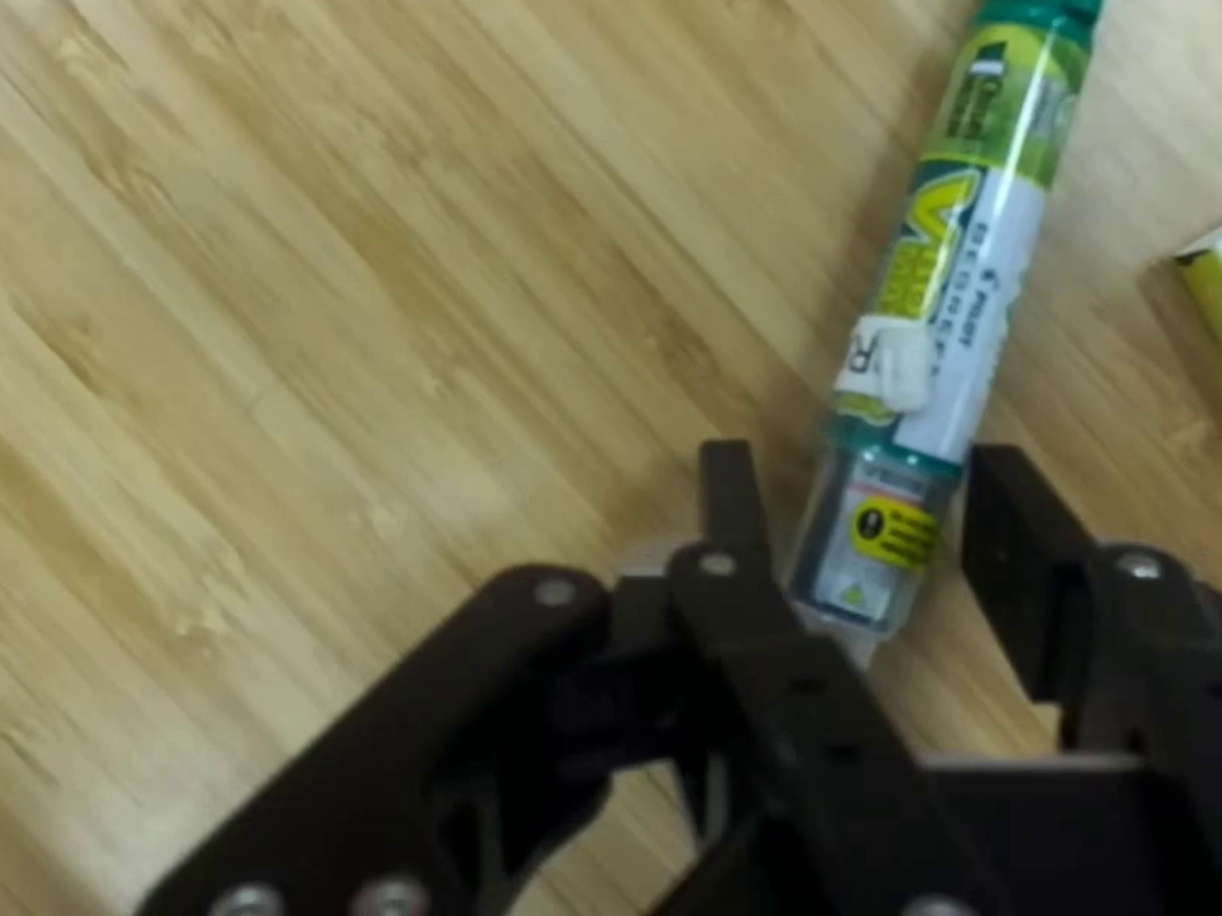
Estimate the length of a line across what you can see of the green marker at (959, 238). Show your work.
Actual size ~ 2.0 cm
Edges: (900, 219), (1029, 261)
Size in pixels = sqrt((1029 - 900)**2 + (261 - 219)**2) = 136 px
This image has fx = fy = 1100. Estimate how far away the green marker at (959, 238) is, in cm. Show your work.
Distance from the camera = focal length * actual size / size in pixels = 1100 * 2.0 / 136 = 16.2 cm
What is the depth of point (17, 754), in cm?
17.4
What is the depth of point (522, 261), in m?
0.177
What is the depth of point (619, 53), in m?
0.177
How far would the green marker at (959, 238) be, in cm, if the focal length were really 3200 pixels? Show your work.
Distance from the camera = focal length * actual size / size in pixels = 3200 * 2.0 / 136 = 47.1 cm
